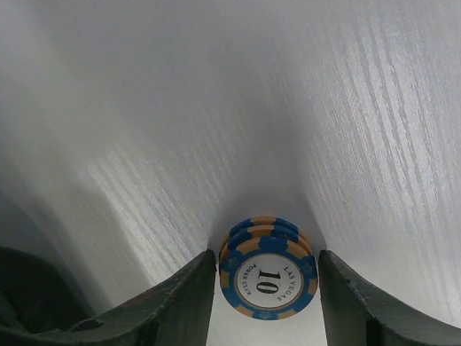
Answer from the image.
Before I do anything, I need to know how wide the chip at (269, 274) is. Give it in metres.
~0.038 metres
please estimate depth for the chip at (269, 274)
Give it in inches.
~5.4 inches
